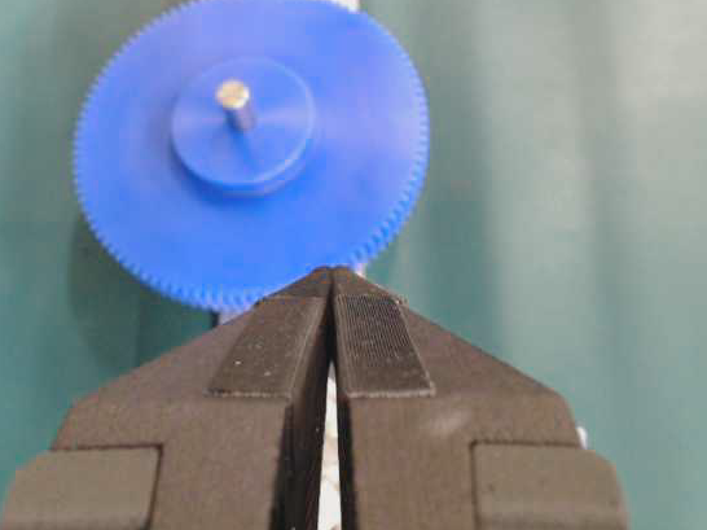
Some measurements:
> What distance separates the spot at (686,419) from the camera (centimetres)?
Roughly 33.8cm.
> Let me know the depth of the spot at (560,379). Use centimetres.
Its depth is about 34.9cm.
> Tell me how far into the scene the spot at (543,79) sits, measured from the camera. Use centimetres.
It's 40.8cm away.
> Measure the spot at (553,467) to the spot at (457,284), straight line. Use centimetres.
approx 28.4cm
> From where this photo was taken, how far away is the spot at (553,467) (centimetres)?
It's 8.7cm away.
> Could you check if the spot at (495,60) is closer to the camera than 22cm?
No.
